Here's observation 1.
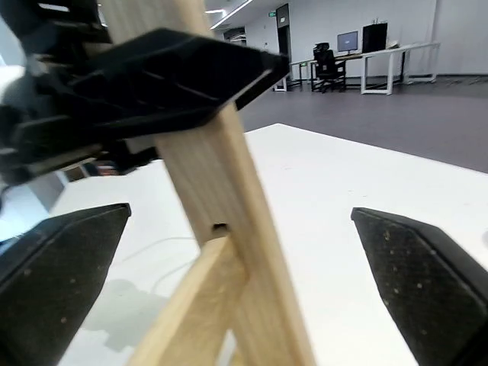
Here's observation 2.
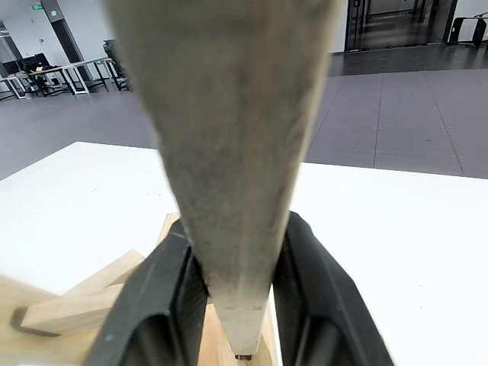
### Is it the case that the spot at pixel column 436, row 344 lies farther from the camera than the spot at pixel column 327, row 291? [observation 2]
Yes

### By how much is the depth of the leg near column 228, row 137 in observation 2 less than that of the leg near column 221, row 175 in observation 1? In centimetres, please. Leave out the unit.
4.6

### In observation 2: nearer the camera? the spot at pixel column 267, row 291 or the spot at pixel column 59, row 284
spot at pixel column 267, row 291

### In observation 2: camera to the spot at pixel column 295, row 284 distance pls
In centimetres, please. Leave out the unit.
6.0

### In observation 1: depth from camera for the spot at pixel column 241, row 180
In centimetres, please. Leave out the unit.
9.1

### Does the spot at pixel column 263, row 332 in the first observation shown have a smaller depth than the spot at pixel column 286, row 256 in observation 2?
No

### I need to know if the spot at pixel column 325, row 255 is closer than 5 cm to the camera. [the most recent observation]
No

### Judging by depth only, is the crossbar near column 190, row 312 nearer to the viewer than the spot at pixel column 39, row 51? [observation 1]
Yes

